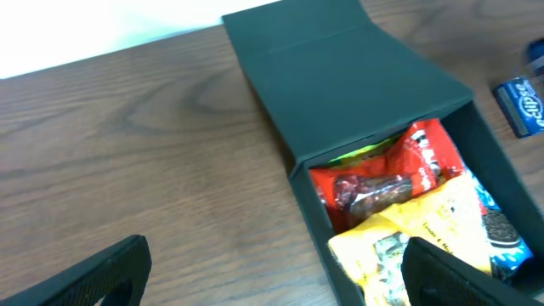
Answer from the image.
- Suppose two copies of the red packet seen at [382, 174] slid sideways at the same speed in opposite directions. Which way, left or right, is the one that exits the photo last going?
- Left.
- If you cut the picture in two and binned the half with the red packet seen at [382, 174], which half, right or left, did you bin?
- Right.
